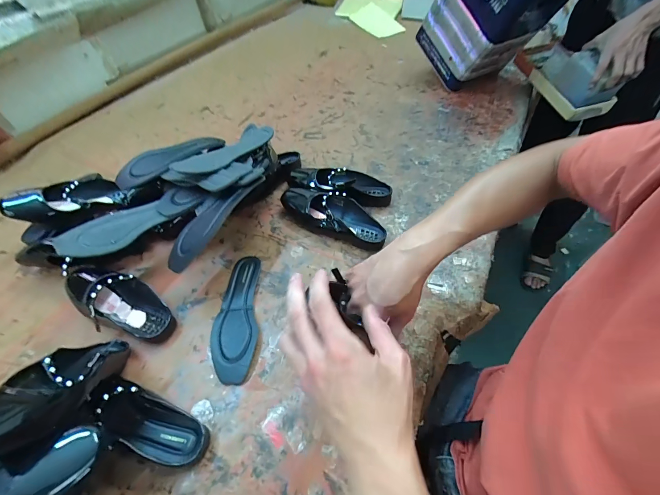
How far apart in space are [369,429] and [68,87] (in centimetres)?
124.1

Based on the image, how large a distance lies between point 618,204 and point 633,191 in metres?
0.017

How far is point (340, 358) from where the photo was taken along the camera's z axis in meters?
0.234

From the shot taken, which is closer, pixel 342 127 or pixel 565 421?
pixel 565 421

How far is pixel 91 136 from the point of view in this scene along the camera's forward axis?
904 millimetres

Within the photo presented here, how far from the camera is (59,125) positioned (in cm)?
92.1

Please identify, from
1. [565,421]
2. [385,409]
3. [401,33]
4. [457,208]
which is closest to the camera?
[385,409]

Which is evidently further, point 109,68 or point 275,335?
point 109,68

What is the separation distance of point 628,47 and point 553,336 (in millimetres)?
824

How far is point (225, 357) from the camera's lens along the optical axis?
0.471 meters

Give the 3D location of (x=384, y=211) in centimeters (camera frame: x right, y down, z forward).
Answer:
(11.4, -7.5, 63.7)

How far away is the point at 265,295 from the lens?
1.776 ft

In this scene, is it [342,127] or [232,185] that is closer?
[232,185]

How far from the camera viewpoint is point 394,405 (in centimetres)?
22.5

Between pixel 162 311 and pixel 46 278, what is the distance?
0.292 meters

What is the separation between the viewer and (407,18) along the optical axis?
1268 millimetres

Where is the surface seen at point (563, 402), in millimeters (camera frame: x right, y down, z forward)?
(215, 143, 280)

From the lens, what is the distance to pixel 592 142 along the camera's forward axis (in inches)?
12.76

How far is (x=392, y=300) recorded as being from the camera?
355 millimetres

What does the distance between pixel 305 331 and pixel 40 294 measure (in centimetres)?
61.7

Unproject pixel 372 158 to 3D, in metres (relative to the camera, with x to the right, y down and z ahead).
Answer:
(0.104, -0.220, 0.752)

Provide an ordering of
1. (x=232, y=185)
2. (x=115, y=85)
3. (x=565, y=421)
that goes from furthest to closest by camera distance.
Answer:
(x=115, y=85) > (x=232, y=185) > (x=565, y=421)

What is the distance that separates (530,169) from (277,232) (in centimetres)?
43.4
